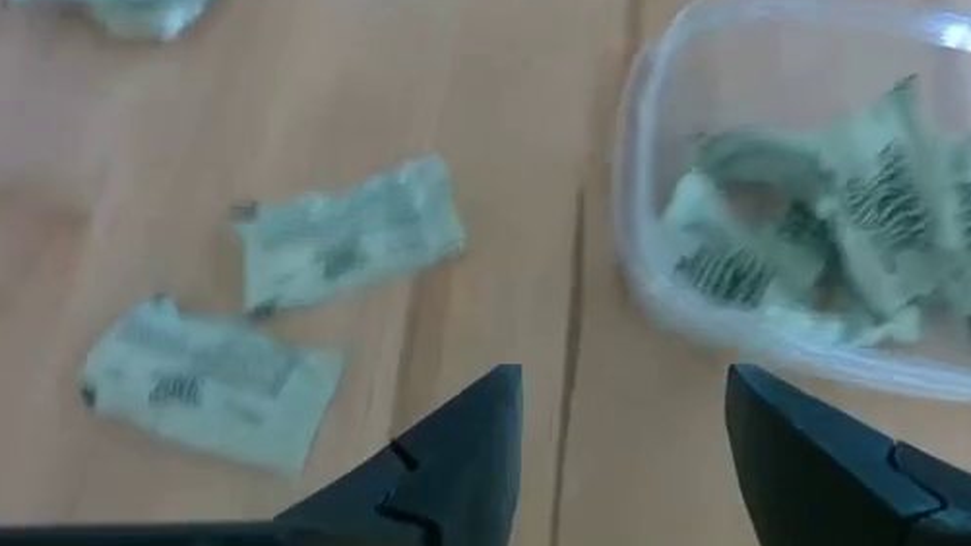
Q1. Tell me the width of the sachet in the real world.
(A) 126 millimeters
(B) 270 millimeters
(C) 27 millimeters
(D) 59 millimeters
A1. C

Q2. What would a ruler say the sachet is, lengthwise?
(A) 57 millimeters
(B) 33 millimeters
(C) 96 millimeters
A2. A

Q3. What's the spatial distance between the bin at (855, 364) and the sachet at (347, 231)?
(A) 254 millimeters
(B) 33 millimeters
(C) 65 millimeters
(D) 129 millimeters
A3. D

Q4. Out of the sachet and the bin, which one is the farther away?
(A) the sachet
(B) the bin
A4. A

